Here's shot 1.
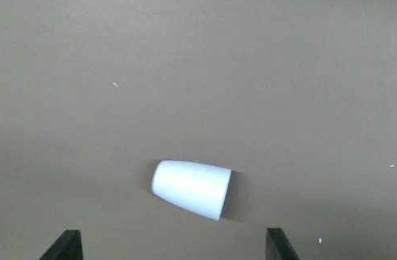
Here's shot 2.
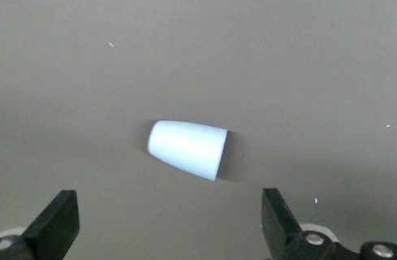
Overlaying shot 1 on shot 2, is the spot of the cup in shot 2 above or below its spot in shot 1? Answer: Above.
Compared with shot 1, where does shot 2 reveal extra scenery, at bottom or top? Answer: Bottom.
